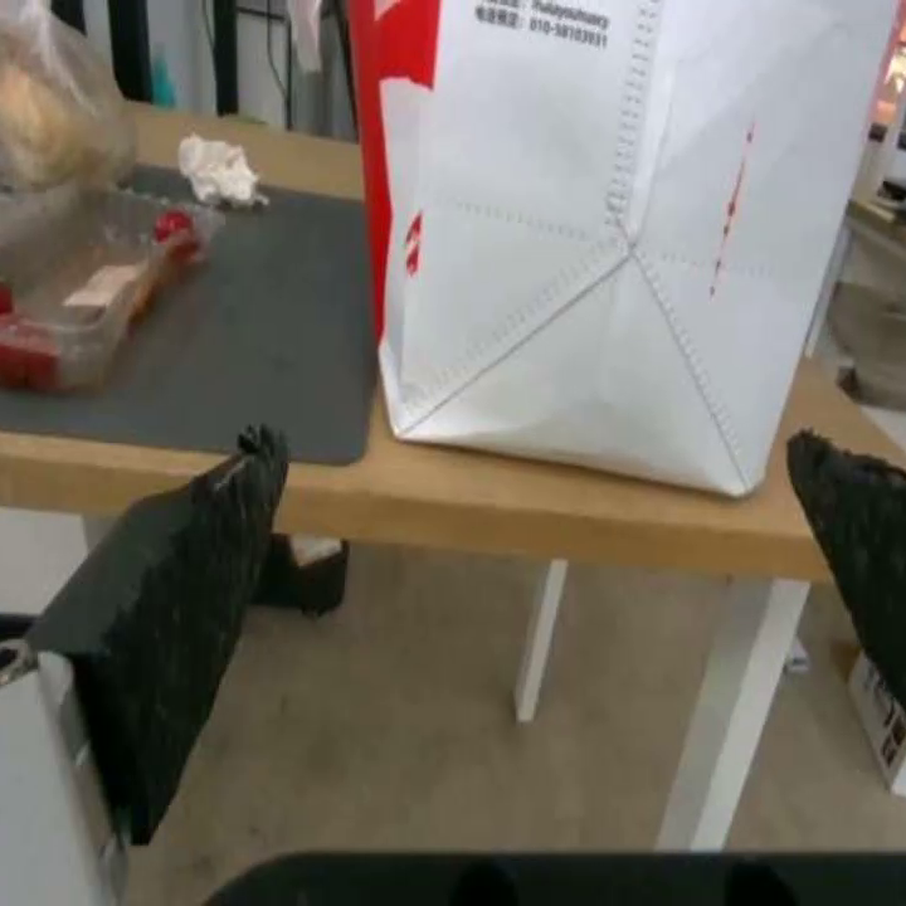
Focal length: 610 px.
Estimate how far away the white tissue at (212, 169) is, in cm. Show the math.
Actual span ≈ 6.5 cm
Endpoints: (180, 168), (253, 172)
Apparent span = √((253 - 180)² + (172 - 168)²) = 73 px
Distance = focal length × actual span / apparent span = 610 × 6.5 / 73 = 54.3 cm
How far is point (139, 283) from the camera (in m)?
0.353
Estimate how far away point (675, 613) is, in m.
1.563
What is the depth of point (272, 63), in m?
1.846
